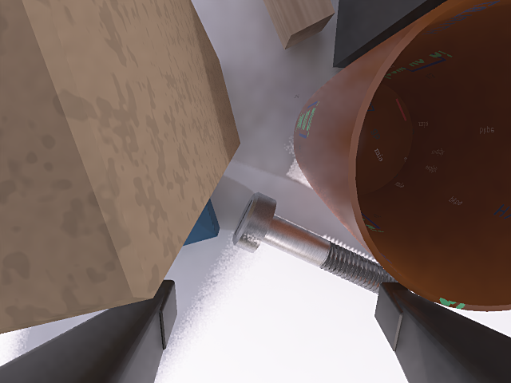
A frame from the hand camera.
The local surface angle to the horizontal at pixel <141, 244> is 90 deg.
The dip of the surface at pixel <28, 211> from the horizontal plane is 0 deg.
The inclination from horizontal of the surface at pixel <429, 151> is 87 deg.
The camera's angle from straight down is 12 deg.
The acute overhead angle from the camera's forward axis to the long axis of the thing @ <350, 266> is 60 deg.
